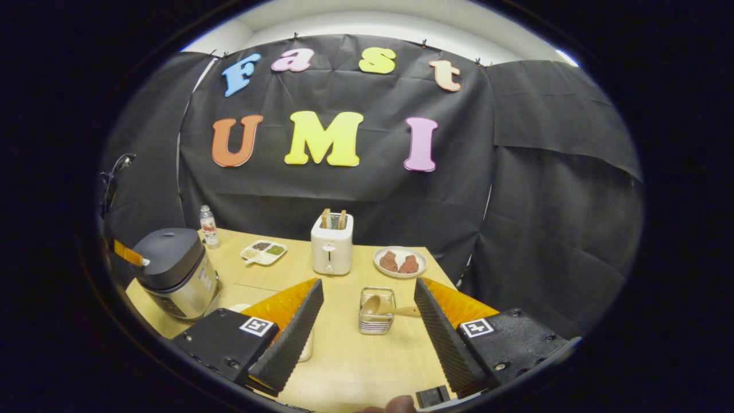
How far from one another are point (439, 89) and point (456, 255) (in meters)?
1.14

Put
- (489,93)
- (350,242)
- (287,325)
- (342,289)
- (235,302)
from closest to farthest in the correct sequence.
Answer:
(287,325)
(235,302)
(342,289)
(350,242)
(489,93)

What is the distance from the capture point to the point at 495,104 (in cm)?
75.3

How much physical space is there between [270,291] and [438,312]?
50.7 centimetres

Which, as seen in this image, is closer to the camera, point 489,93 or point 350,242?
point 350,242

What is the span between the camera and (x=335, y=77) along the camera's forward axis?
72.1 centimetres

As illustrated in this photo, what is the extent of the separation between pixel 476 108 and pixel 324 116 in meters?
0.89

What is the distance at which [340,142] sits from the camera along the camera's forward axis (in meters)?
0.82

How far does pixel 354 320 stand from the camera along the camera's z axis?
37.1cm

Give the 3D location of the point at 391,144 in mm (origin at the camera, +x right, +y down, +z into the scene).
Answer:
(118, -356, 836)

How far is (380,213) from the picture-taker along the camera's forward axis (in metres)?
0.90

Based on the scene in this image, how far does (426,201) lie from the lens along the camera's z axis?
0.91 metres

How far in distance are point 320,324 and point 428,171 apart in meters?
0.86

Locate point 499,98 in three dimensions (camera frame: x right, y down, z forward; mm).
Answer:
(831, -795, 703)

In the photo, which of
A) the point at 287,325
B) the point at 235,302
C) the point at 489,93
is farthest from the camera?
the point at 489,93

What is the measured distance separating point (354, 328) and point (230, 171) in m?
0.96

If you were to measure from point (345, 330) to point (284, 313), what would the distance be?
1.141ft

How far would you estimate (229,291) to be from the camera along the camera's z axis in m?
0.37

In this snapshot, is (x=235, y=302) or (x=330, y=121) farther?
(x=330, y=121)

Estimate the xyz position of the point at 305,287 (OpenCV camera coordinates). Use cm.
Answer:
(-4.8, 6.9, 12.7)

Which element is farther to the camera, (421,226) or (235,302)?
(421,226)

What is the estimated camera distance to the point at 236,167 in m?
0.74

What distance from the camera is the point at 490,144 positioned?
840 mm
